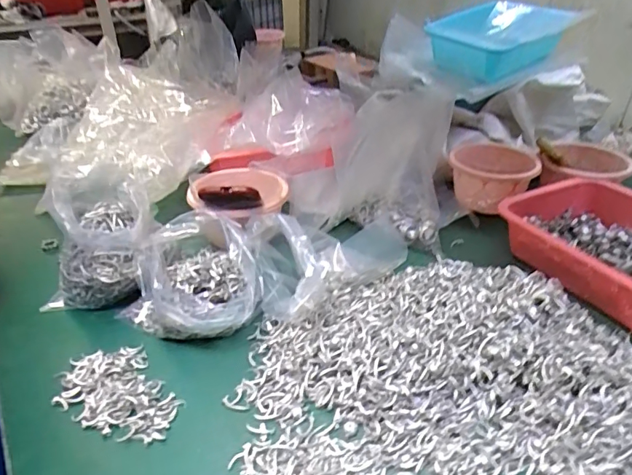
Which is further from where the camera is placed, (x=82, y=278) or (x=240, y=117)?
(x=240, y=117)

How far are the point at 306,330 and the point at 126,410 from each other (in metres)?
0.205

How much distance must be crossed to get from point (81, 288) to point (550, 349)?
54.0 centimetres

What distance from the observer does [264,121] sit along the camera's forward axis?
853mm

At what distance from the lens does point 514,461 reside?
0.442 m

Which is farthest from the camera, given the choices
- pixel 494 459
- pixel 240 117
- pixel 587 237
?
pixel 240 117

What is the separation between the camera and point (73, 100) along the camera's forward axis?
1.082 metres

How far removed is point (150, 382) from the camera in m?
0.514

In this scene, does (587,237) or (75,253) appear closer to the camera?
(75,253)

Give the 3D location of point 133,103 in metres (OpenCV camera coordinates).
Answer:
(-0.337, -0.248, 0.897)

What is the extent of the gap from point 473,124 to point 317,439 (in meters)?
0.643

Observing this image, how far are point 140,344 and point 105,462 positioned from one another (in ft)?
0.478

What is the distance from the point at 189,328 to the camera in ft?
1.780

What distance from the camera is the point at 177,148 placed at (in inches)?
30.80

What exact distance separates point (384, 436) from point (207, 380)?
0.643ft

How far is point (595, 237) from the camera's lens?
0.679 meters

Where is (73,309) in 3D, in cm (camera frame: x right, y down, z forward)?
(-30.9, 9.2, 61.9)

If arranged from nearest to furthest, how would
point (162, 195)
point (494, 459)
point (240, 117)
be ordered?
1. point (494, 459)
2. point (162, 195)
3. point (240, 117)

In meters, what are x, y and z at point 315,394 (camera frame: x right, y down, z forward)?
(0.000, 0.162, 0.502)

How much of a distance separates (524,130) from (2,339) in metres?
0.895

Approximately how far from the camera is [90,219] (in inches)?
23.45

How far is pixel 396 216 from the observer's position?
0.760 meters

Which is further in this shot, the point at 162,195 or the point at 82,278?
the point at 162,195
